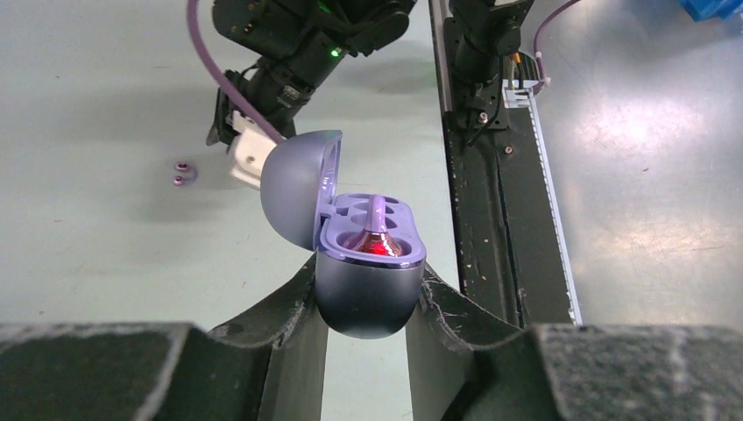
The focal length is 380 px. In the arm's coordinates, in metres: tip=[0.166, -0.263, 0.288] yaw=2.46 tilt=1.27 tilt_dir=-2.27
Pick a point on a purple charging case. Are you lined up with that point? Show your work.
Purple charging case: at (366, 289)
Spot straight below the gripper: (370, 259)
Error right in the image ≈ -0.002 m
Error up in the image ≈ -0.023 m
Image right, in the arm's axes = (cos(yaw), sin(yaw)) = (cos(2.46), sin(2.46)) = (-0.777, 0.630)
Image up, in the arm's axes = (-sin(yaw), cos(yaw)) = (-0.630, -0.777)
Move = error right * image right + error up * image up = -0.002 * (-0.777, 0.630) + (-0.023) * (-0.630, -0.777) = (0.016, 0.017) m
Goal = tip + move = (0.166, -0.263) + (0.016, 0.017) = (0.182, -0.246) m
Distance to move = sqrt(0.016^2 + 0.017^2) = 0.023 m
Lined up (within 0.02 m)? 0.023 >= 0.02, so no
